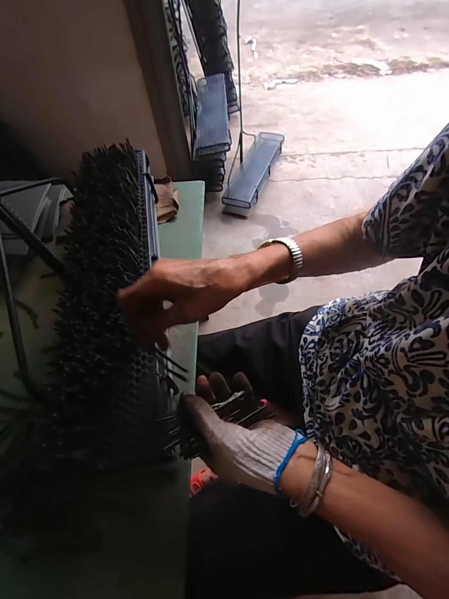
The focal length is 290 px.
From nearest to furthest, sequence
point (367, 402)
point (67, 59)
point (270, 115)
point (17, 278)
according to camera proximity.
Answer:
point (367, 402)
point (17, 278)
point (67, 59)
point (270, 115)

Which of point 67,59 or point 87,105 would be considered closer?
point 67,59

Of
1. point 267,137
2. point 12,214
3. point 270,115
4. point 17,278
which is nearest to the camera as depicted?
point 12,214

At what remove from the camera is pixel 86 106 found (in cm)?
129.2

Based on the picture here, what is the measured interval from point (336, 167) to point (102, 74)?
1.250 m

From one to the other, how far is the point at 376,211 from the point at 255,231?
1.189 m

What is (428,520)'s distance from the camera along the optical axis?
24.4 cm

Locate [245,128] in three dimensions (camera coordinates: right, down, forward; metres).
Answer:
(0.150, -1.226, 2.073)

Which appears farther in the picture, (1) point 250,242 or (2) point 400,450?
(1) point 250,242

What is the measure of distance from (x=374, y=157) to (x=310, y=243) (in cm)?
169.1

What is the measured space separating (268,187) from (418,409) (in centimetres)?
148.1

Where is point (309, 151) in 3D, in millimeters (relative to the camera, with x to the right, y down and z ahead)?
(523, -906, 1776)

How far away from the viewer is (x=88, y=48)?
109.4 cm

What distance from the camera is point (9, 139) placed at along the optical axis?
47.47 inches

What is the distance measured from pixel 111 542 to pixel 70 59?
4.967ft

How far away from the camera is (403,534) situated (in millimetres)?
234

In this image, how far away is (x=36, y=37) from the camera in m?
1.050

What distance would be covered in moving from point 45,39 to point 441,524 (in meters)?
1.634

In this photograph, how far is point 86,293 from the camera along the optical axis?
0.406 m

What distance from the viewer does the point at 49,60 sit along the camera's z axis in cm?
111.5

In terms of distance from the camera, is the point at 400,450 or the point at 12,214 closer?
the point at 400,450

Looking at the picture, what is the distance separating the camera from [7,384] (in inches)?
18.16

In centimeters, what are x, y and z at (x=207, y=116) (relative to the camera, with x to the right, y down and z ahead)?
(-8.8, -94.3, 149.4)
